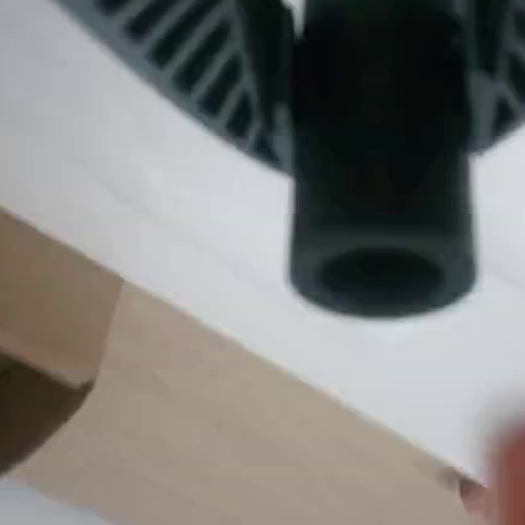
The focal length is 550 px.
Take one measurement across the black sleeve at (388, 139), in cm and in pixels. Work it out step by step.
Real size ~ 3.6 cm
Edge pixels: (294, 139), (469, 139)
Apparent size = 469 - 294 = 175 px
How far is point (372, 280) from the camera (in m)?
0.116
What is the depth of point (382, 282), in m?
0.116
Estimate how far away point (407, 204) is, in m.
0.099
